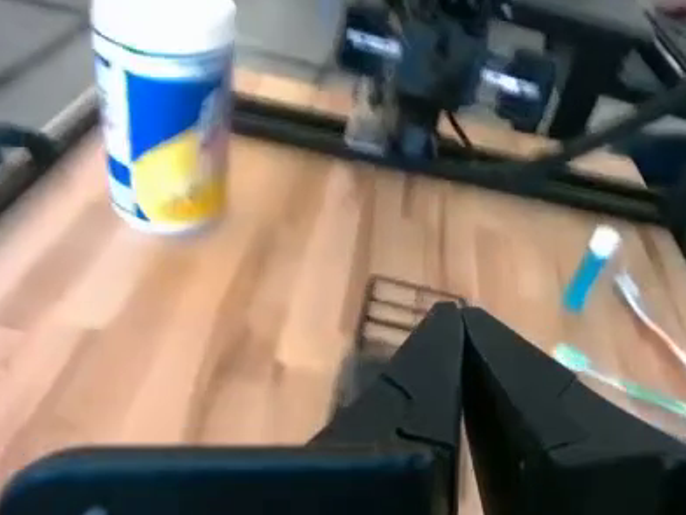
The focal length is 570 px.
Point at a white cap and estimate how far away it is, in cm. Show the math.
Pixel: (163, 11)
Opposite edges: (91, 12), (235, 12)
Apparent size = 235 − 91 = 144 px
Real size ≈ 10.6 cm
Depth = focal length × real size / apparent size = 570 × 10.6 / 144 = 42.0 cm
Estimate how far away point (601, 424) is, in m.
0.06
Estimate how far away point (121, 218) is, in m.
0.54
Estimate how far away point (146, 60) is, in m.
0.43
